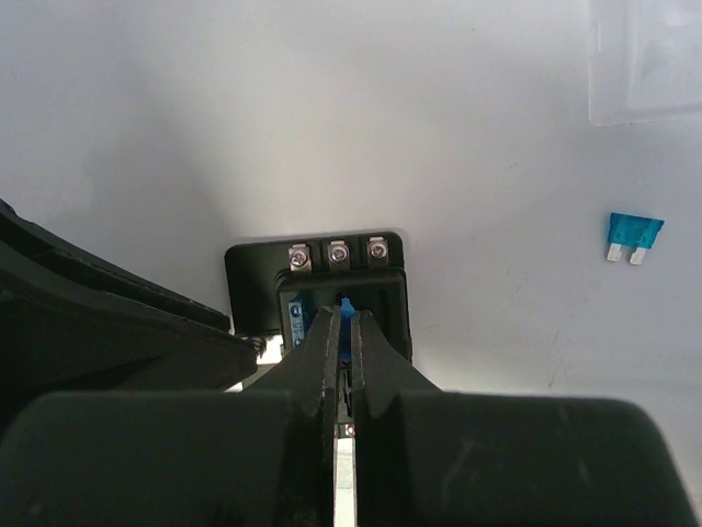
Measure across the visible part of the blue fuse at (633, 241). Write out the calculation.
True size ≈ 1.9 cm
Edges: (631, 262), (637, 217)
Size in pixels = sqrt((637 - 631)^2 + (262 - 217)^2) = 45 px
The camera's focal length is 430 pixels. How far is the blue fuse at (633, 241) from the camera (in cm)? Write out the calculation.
Distance = focal length * true size / size in pixels = 430 * 1.9 / 45 = 18.2 cm
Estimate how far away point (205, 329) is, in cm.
14.1
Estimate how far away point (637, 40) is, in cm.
16.0
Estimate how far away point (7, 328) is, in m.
0.097
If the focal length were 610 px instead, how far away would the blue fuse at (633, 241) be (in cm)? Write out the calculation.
Distance = focal length * true size / size in pixels = 610 * 1.9 / 45 = 25.8 cm
